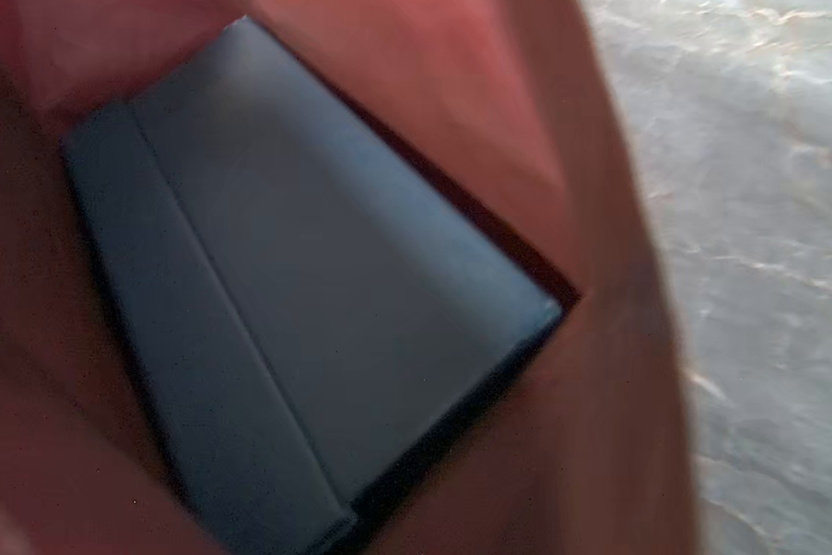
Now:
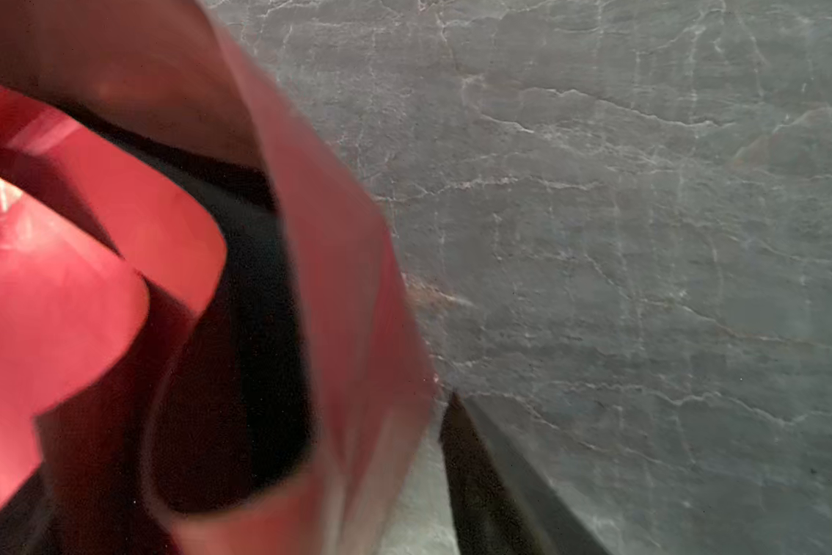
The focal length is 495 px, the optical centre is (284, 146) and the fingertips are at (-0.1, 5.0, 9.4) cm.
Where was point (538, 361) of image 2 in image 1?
[801, 503]
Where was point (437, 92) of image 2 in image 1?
[750, 147]
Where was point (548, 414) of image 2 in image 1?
out of view
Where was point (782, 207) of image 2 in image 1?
out of view
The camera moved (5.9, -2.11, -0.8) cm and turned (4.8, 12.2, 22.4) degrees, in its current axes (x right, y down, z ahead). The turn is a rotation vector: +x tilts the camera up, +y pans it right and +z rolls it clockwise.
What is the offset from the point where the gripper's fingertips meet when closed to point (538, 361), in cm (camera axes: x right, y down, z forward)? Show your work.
Match in image 1: (801, 503)
Lens distortion: small
Without the rotation = (801, 503) rotated by (-4.8, -12.2, -22.4) degrees = (718, 315)
Shift in x = 718 - 538 = 180 px
Pixels from centre = 718 - 284 = 434 px
Depth = (focal length · move right - pixels from centre · move ahead) / shift = (495 · 5.9 - 434 · (-0.8)) / 180 = (2920.5 - (-347.2)) / 180 = 3267.7 / 180 = 18.2 cm
Right of the camera ≈ 9.3 cm
Down from the camera ≈ 7.4 cm
From the fingertips = (right, down, depth) - fingertips = (9.3, 7.4, 18.2) - (-0.1, 5.0, 9.4) = (9.4, 2.4, 8.8) cm
Between the fingers? no
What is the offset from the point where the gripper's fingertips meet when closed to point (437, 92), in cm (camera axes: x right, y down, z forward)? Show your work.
Match in image 1: (750, 147)
Lens distortion: small
Without the rotation = (750, 147) rotated by (-4.8, -12.2, -22.4) degrees = (561, 52)
Shift in x = 561 - 437 = 124 px
Pixels from centre = 561 - 284 = 277 px
Depth = (focal length · move right - pixels from centre · move ahead) / shift = (495 · 5.9 - 277 · (-0.8)) / 124 = (2920.5 - (-221.6)) / 124 = 3142.1 / 124 = 25.3 cm
Right of the camera ≈ 7.8 cm
Down from the camera ≈ -2.6 cm
From the fingertips = (right, down, depth) - fingertips = (7.8, -2.6, 25.3) - (-0.1, 5.0, 9.4) = (7.9, -7.6, 15.9) cm
Between the fingers? no
